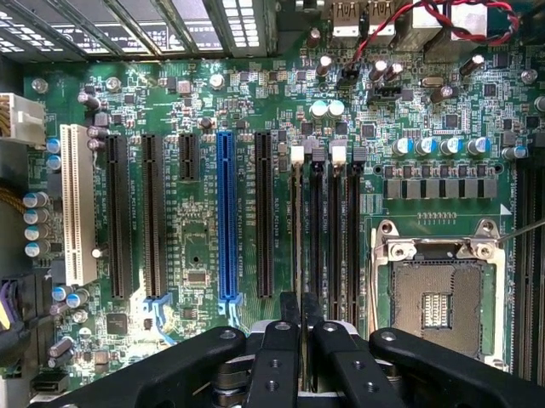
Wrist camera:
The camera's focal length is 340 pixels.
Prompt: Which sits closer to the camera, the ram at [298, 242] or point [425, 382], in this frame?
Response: point [425, 382]

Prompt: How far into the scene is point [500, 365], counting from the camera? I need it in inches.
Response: 7.3

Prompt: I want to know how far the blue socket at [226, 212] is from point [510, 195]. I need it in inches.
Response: 6.1

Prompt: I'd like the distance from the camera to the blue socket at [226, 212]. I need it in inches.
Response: 7.1

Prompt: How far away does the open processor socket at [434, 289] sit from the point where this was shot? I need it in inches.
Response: 7.3

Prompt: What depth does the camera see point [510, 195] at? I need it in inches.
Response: 7.2

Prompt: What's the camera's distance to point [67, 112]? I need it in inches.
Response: 7.3

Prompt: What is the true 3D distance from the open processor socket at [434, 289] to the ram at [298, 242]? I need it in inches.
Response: 3.1

